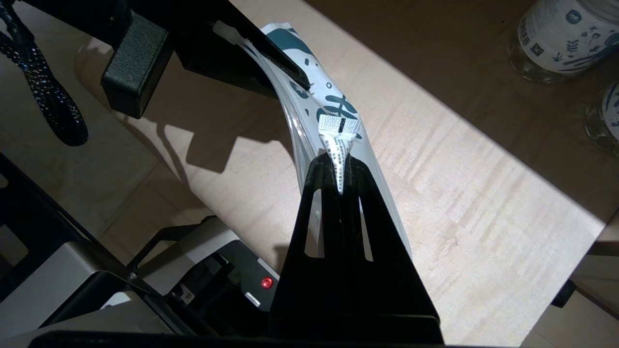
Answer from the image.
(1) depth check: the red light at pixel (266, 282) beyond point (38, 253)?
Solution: Yep
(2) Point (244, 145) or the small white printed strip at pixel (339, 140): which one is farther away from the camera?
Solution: It would be point (244, 145).
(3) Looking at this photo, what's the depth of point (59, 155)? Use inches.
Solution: Maybe 45.3 inches.
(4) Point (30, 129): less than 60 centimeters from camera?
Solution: Nope
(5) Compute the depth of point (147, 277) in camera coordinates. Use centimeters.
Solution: Close to 76.3 centimeters.
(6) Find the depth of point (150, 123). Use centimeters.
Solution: Point (150, 123) sits about 29.3 centimeters away.
